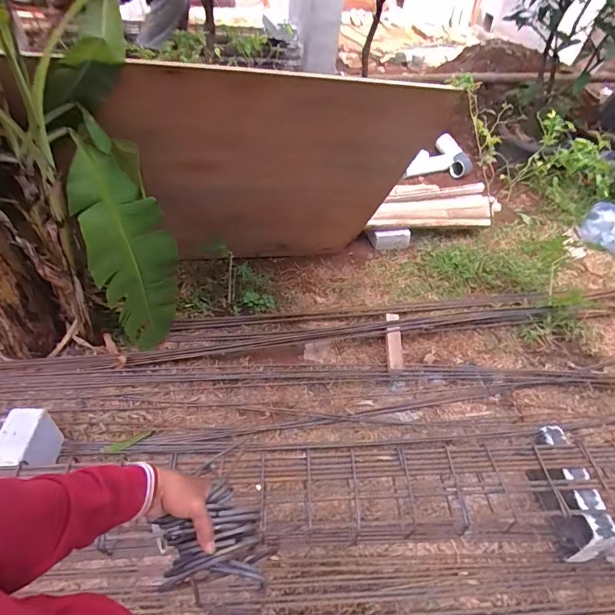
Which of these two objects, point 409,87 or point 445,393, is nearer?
point 409,87

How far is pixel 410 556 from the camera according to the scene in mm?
1357

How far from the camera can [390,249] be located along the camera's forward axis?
2531mm

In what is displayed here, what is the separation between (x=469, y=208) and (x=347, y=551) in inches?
75.48

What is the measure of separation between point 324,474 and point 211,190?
112.8cm

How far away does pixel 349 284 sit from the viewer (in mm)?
2336

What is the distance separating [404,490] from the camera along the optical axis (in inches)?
51.60

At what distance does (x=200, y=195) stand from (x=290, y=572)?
138.5 centimetres

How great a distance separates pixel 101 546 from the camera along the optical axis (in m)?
1.117

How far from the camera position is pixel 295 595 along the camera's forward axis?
1267 mm

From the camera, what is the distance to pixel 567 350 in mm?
1953

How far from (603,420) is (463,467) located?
768 millimetres

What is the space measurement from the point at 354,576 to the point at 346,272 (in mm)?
1479

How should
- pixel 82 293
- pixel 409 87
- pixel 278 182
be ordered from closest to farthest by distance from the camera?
1. pixel 409 87
2. pixel 82 293
3. pixel 278 182

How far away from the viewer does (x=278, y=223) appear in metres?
2.065

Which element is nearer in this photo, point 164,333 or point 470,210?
point 164,333

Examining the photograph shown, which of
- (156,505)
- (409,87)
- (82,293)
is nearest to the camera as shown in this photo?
(156,505)

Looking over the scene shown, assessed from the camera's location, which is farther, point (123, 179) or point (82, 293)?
point (82, 293)

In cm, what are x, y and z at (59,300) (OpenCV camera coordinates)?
(-93.3, -2.5, 162.9)

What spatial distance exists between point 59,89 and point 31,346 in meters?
0.943

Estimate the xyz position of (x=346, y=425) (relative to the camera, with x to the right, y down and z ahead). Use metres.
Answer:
(0.151, 0.461, 1.683)

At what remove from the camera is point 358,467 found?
1.320 m

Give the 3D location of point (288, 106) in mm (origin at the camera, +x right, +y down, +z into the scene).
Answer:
(-59, -622, 1339)
